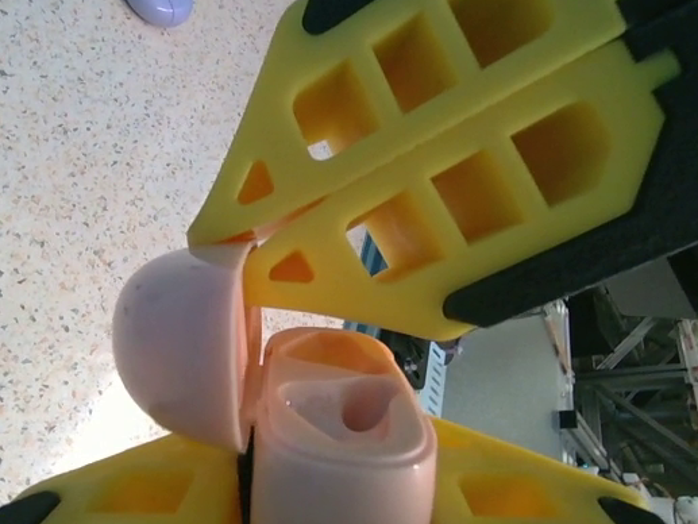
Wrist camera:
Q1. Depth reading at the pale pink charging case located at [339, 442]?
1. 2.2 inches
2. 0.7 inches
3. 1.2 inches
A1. 1.

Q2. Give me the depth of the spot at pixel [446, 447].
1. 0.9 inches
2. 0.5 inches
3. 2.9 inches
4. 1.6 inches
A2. 3.

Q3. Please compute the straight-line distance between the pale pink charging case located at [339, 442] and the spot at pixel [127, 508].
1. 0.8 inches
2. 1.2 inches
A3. 2.

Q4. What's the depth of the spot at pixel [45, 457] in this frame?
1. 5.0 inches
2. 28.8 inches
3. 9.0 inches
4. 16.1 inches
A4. 3.

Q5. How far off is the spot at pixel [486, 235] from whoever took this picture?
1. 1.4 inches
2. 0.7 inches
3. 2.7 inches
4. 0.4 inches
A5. 3.

